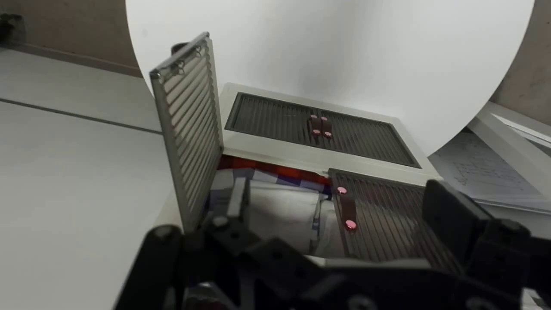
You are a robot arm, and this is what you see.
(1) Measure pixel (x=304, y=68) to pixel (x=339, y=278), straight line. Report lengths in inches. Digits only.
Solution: 29.5
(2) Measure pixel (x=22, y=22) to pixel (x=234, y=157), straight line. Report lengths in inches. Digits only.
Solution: 66.5
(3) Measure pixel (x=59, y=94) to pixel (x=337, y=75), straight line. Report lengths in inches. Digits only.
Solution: 42.6
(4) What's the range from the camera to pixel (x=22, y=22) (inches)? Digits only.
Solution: 61.6
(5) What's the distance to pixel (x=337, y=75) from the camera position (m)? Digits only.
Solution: 0.793
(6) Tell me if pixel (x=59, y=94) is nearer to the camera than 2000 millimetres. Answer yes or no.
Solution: yes
